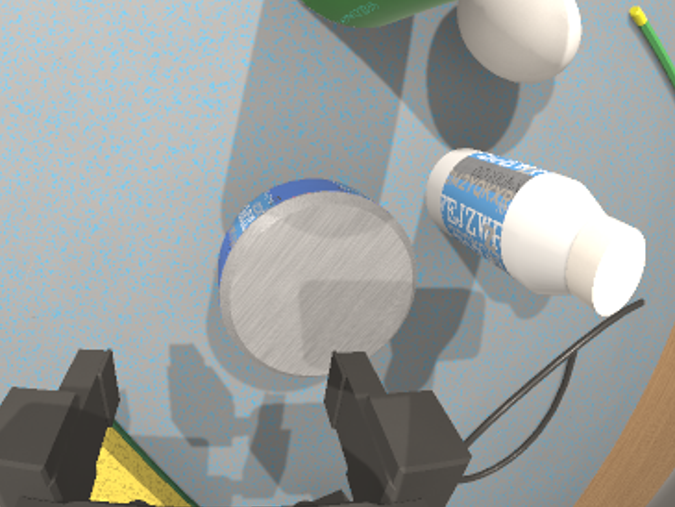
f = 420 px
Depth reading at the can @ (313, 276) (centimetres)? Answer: 16.2 centimetres
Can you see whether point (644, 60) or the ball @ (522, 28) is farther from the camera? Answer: point (644, 60)
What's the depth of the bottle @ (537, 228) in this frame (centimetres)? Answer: 13.3 centimetres
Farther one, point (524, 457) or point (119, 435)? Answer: point (524, 457)
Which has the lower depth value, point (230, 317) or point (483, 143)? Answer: point (230, 317)
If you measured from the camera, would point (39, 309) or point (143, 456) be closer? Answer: point (39, 309)
